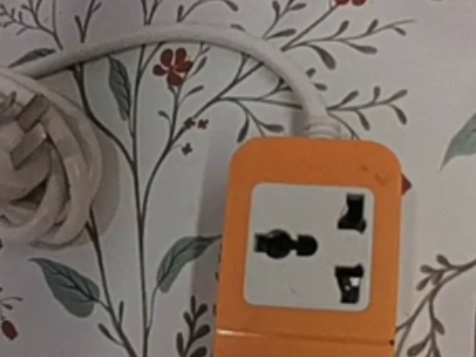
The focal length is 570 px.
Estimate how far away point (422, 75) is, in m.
0.192
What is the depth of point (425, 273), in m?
0.179
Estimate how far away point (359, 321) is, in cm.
14.8
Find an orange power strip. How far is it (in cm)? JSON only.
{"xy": [294, 308], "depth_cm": 15.0}
